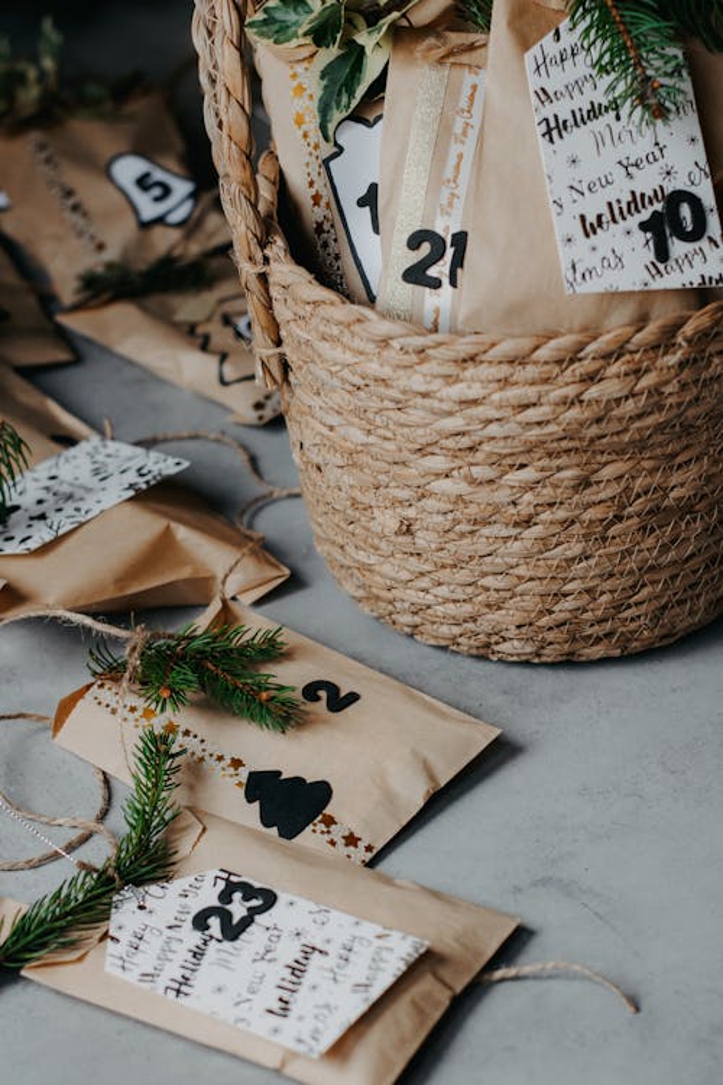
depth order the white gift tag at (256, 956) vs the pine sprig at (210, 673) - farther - The pine sprig
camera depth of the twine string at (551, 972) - 60.5 centimetres
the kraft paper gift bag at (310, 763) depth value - 67.3 centimetres
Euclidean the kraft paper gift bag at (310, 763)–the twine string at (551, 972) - 12.3 centimetres
